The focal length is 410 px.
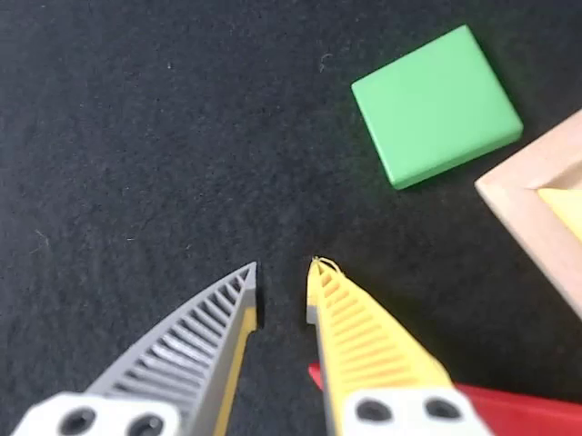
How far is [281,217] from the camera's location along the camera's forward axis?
5.51 inches

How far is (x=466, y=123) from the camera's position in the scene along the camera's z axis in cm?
11.2

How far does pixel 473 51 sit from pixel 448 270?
6.1 cm

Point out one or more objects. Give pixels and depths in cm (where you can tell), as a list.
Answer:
- green square (436,104): 11.6 cm
- red triangle (519,410)

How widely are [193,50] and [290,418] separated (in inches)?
5.74

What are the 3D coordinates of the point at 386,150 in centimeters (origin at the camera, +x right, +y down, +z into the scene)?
(3.1, -1.8, 12.0)

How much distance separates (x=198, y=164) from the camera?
0.162 metres

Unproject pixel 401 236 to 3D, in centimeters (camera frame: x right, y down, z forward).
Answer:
(3.5, 0.7, 12.0)

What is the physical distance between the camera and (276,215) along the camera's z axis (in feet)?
0.462

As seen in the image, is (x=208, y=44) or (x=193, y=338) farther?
(x=208, y=44)

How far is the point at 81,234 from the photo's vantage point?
7.30 inches

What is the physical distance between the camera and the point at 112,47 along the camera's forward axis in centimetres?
20.2

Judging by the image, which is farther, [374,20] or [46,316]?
[46,316]

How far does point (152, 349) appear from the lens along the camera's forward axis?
9.1 centimetres

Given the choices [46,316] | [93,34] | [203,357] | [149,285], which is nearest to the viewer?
[203,357]

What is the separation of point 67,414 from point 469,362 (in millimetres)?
92

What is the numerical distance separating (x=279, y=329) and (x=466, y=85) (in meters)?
0.090

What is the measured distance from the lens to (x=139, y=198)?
0.173m
